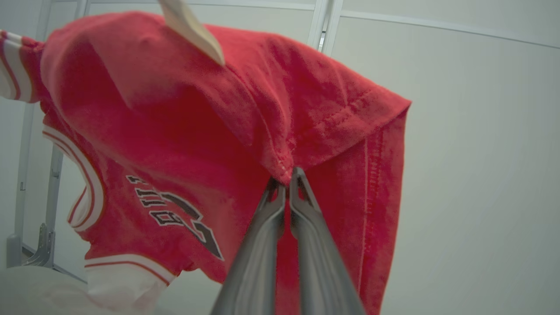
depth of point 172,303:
719 millimeters
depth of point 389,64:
604 millimeters
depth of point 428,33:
582 millimeters
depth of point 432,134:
581 millimeters
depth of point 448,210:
573 millimeters
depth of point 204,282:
682 millimeters
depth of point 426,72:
585 millimeters
